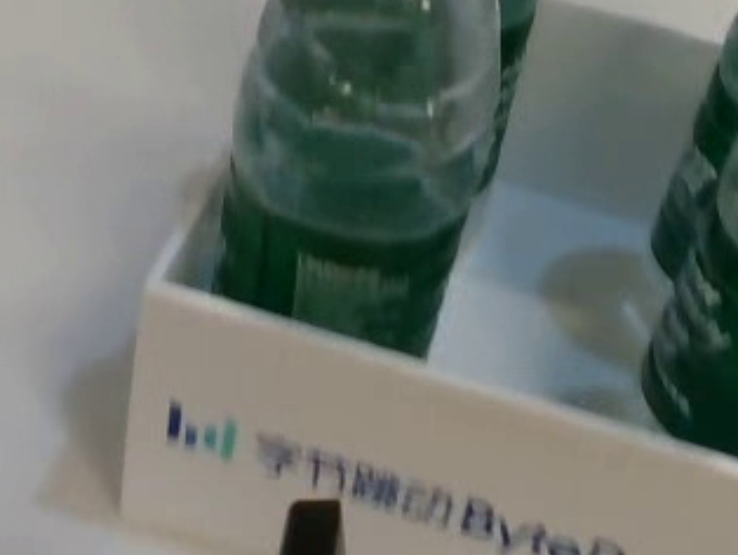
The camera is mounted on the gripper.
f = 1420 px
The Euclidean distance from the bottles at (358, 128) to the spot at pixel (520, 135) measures 20.6 centimetres.
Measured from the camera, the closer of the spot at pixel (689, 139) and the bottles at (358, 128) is the bottles at (358, 128).
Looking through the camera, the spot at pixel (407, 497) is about 34.7 centimetres away.
